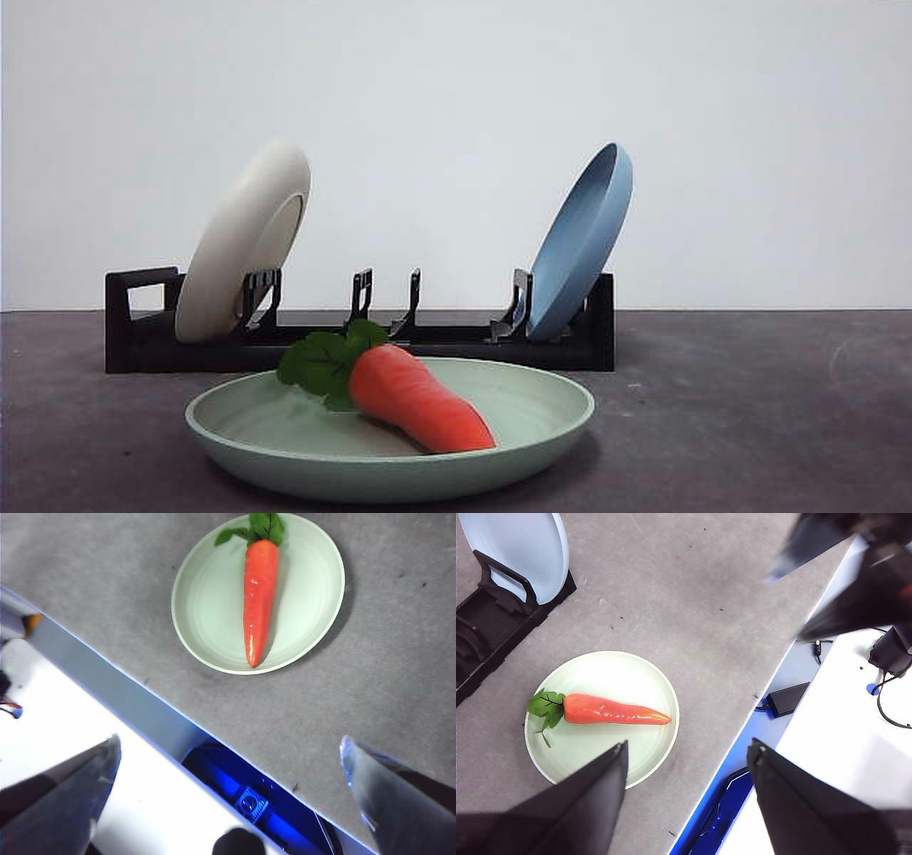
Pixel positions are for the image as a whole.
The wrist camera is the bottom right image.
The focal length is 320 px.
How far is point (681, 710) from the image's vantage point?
465 mm

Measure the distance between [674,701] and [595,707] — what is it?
10.5cm

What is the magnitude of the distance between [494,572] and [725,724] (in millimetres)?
423

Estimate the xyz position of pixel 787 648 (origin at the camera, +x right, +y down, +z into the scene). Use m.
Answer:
(0.154, -0.057, 0.513)

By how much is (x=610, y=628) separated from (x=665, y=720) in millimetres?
186

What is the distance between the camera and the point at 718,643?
20.25 inches

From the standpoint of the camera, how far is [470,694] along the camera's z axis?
463 mm

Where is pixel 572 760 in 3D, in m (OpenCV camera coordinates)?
(-0.153, 0.100, 0.427)

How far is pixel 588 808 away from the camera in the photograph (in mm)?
91

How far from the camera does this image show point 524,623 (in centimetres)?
48.9

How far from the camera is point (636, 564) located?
572 mm

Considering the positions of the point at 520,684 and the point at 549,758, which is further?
the point at 520,684

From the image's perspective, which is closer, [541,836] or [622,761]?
[541,836]

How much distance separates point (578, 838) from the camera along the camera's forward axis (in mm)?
86

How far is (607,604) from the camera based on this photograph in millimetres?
535

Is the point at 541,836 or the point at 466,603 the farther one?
the point at 466,603

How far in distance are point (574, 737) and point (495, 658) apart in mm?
171

